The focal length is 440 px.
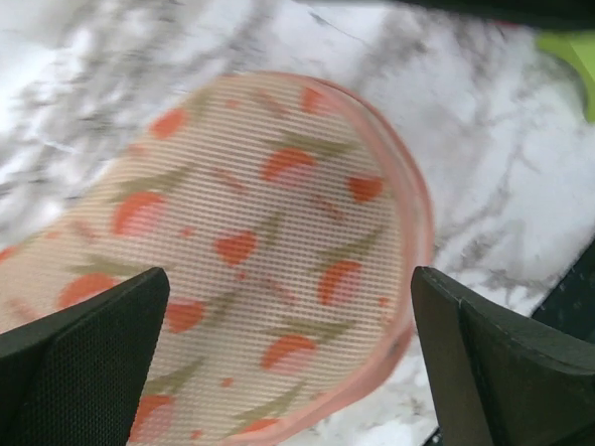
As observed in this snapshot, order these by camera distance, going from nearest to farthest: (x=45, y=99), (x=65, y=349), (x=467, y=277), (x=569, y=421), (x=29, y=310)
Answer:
1. (x=569, y=421)
2. (x=65, y=349)
3. (x=29, y=310)
4. (x=45, y=99)
5. (x=467, y=277)

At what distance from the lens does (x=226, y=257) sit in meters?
0.23

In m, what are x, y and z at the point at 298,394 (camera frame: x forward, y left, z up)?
(0.234, -0.001, -0.092)

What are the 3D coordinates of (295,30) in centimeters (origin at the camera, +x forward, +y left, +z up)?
(27.9, 0.1, 12.3)

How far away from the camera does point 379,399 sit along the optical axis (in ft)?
0.94

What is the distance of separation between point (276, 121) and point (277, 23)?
87mm

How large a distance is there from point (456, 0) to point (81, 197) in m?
0.23

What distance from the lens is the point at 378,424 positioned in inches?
11.23

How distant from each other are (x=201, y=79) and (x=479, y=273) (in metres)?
0.22

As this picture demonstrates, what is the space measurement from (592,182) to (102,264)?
32.9 centimetres

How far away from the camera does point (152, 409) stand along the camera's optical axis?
21.8 cm

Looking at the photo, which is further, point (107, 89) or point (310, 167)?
point (107, 89)

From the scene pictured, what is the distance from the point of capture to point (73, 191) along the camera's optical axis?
25.9 centimetres

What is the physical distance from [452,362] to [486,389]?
2.1cm

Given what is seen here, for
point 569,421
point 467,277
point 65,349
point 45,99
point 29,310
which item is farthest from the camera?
point 467,277

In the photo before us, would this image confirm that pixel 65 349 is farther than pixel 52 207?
No

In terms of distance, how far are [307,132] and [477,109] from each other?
0.14 m

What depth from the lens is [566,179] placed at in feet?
1.01

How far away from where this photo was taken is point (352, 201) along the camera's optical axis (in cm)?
24.3

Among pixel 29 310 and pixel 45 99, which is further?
pixel 45 99

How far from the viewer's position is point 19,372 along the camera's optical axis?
7.3 centimetres

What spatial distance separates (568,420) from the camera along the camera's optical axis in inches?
2.41

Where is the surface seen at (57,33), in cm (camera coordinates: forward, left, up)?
(25.8, 14.1, 11.1)
